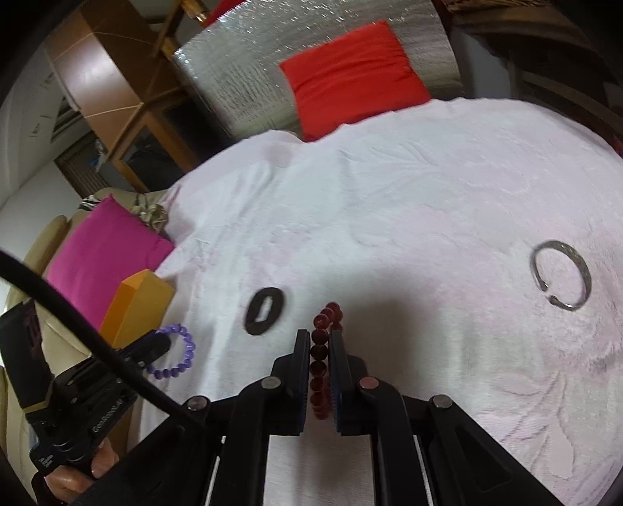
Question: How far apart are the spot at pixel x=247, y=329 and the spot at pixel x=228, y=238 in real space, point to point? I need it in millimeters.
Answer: 200 mm

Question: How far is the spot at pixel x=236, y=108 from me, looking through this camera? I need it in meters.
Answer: 0.799 m

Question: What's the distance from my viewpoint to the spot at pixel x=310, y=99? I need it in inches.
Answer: 23.5 in

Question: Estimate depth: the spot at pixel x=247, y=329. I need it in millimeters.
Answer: 216 mm

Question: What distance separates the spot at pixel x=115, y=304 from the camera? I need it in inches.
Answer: 15.1 in

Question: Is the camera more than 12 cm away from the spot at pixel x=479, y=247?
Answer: Yep

